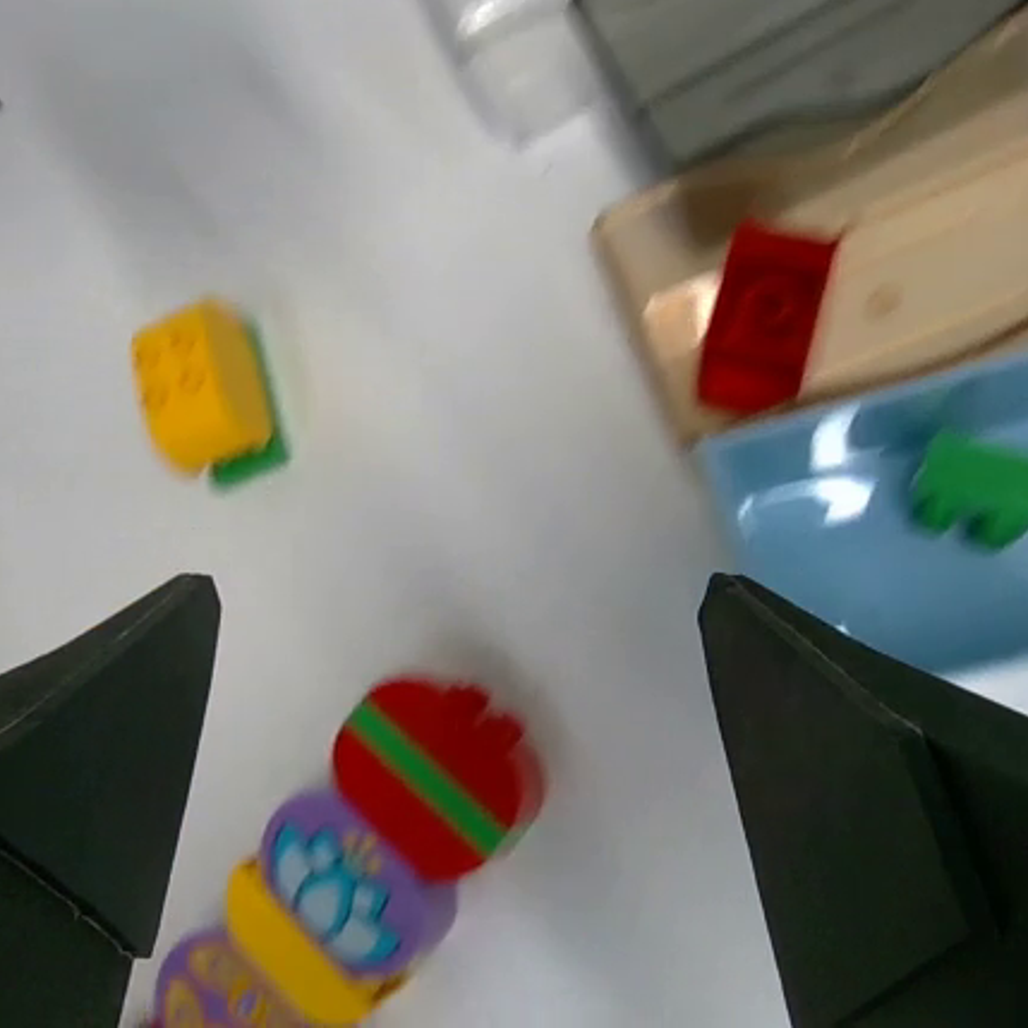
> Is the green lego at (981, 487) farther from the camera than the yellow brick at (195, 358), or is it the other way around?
The yellow brick
